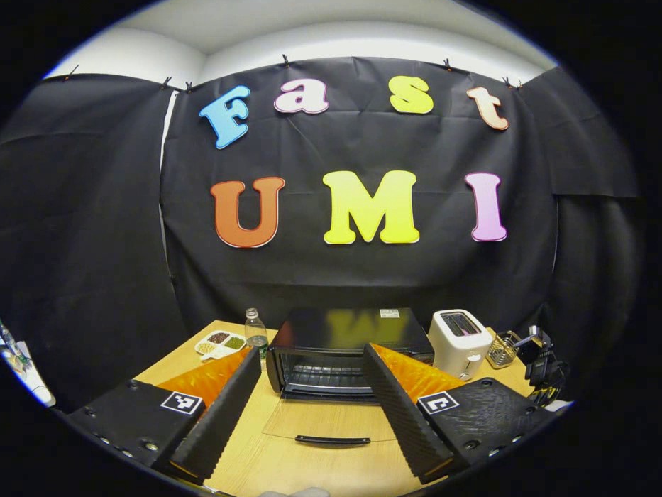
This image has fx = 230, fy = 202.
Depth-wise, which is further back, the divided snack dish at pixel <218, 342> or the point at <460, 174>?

point at <460, 174>

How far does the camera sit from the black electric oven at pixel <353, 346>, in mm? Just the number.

369

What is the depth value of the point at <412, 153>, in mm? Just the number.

712

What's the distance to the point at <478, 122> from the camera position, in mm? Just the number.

605

